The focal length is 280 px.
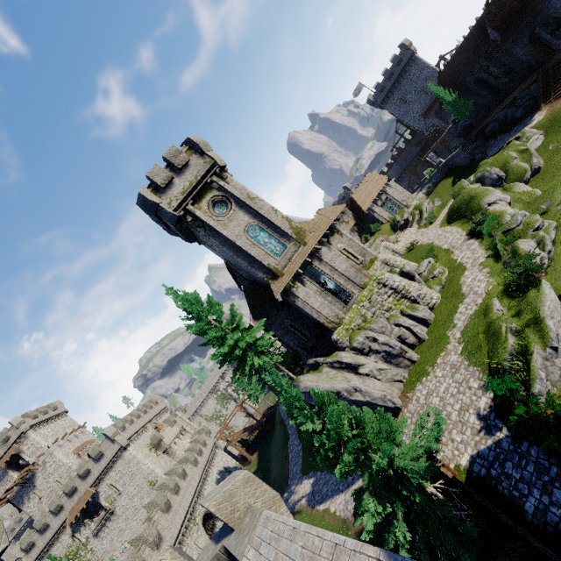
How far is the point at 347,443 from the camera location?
11.7 meters

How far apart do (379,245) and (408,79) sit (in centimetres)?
4446

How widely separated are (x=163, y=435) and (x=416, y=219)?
5468 centimetres

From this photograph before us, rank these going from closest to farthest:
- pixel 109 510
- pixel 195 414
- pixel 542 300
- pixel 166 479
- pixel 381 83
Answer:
1. pixel 542 300
2. pixel 166 479
3. pixel 109 510
4. pixel 381 83
5. pixel 195 414

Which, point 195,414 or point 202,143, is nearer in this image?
point 202,143

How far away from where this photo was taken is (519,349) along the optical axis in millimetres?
13359

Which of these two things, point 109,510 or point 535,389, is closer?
point 535,389

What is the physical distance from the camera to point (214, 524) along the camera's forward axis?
3209 centimetres

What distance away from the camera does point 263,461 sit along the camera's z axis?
46625 millimetres

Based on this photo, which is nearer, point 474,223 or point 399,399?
point 399,399

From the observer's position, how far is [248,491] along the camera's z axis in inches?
303

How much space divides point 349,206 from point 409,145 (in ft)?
95.0

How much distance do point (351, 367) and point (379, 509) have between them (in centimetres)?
1044

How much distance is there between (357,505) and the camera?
39.7ft

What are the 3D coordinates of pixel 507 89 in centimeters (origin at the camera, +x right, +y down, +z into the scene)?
(3087, -2587, 3806)

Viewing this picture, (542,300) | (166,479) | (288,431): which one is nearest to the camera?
(542,300)

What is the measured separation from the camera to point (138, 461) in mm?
44938

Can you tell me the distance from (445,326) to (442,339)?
46.0 inches

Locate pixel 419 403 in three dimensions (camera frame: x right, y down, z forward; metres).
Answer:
(8.78, 7.79, 17.73)

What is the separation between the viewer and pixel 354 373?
21078 millimetres

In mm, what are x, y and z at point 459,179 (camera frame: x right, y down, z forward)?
(25383, -14336, 39719)

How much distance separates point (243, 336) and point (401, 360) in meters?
12.0

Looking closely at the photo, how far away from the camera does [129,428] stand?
48781mm
